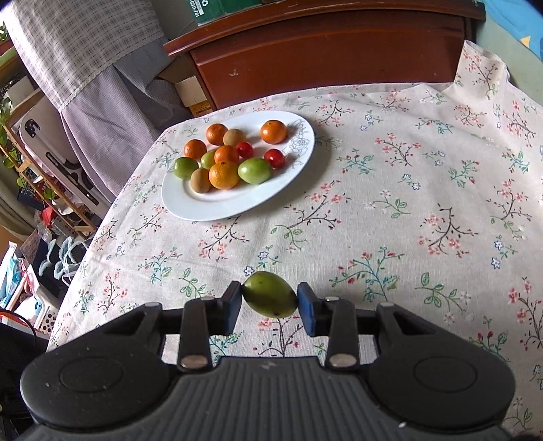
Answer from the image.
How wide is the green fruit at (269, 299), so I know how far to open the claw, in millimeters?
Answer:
about 33 mm
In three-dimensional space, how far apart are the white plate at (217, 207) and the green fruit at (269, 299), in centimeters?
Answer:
about 15.0 cm
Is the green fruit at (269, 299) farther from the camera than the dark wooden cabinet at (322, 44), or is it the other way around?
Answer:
the dark wooden cabinet
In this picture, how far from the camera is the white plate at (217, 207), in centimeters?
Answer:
about 26.2 cm
